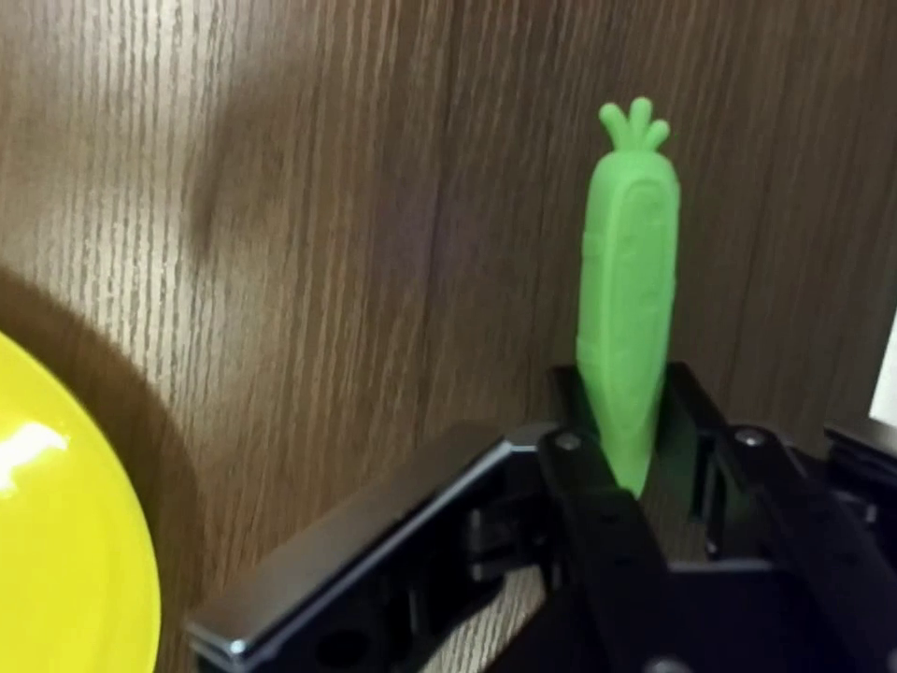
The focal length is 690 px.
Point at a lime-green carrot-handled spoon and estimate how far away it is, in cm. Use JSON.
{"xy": [630, 271], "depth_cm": 15.2}
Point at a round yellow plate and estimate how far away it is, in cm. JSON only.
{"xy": [16, 559], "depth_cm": 19.3}
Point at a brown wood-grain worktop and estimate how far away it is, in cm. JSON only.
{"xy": [360, 233], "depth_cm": 18.7}
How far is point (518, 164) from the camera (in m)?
0.19
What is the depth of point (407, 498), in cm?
11.2
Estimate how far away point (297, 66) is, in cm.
17.6
